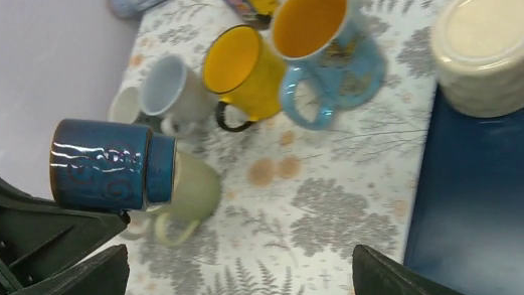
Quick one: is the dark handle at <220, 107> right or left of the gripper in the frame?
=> Left.
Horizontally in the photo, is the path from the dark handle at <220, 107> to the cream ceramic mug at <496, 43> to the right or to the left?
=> Right.
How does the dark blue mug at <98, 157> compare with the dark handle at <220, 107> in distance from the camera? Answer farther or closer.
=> Closer.
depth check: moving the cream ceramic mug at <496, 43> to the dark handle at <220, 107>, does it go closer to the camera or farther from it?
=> Farther.
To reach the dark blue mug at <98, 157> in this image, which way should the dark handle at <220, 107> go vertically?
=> Down.
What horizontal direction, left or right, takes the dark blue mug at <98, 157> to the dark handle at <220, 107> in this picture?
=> Right.
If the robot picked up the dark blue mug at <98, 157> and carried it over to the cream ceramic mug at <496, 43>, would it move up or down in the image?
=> Up.
